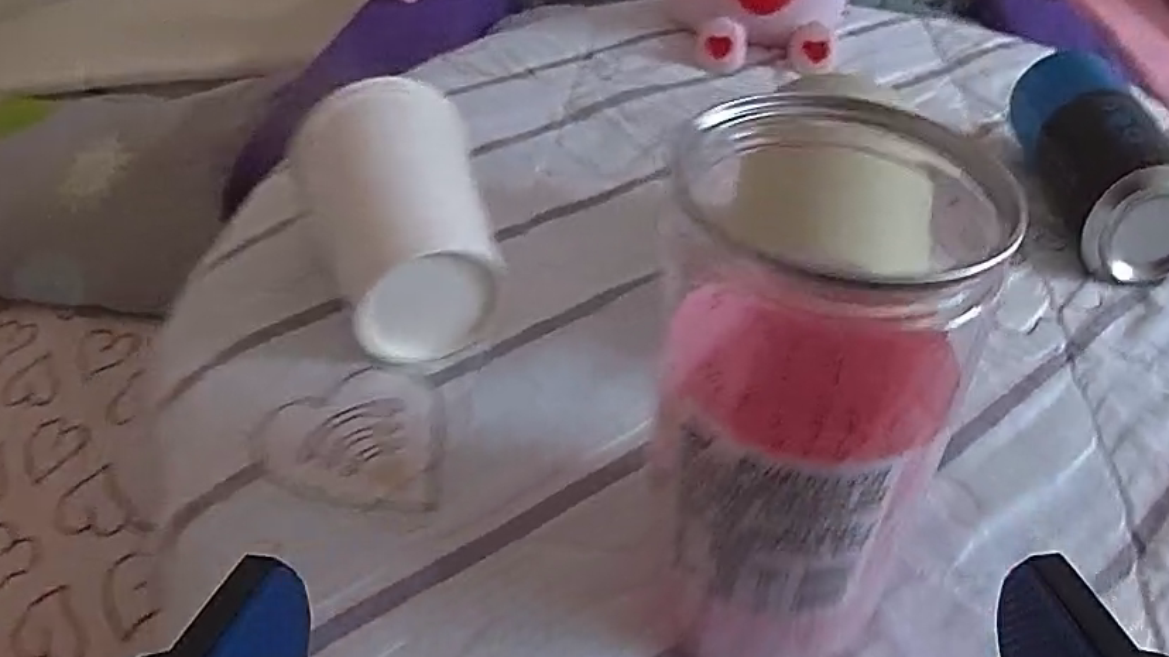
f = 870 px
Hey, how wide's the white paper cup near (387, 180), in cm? approx. 5.8 cm
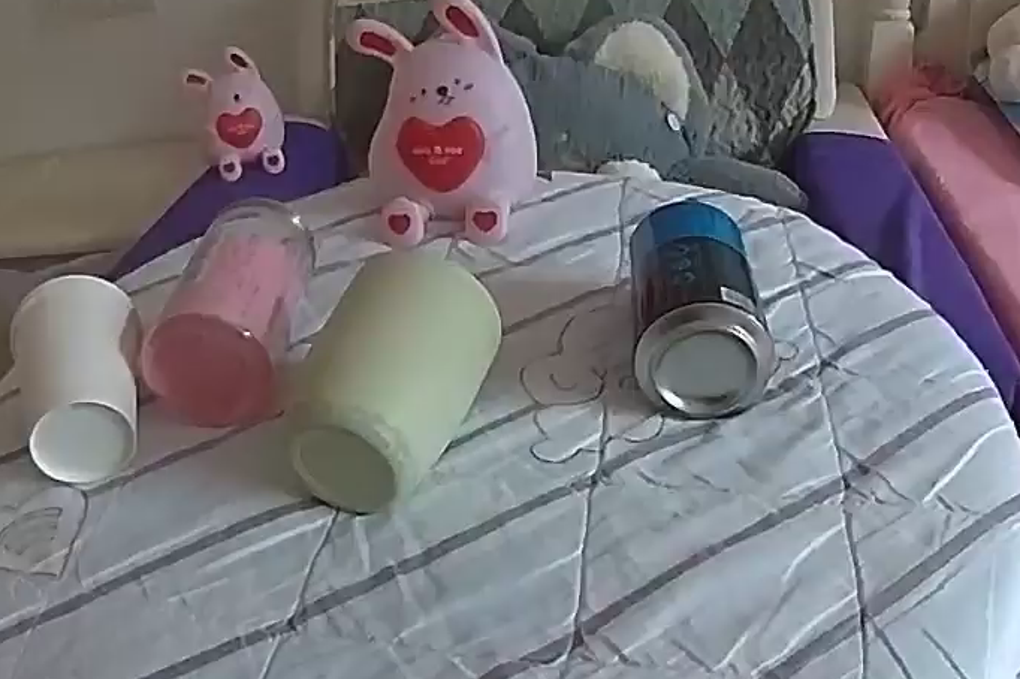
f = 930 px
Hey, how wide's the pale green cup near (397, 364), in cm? approx. 7.3 cm
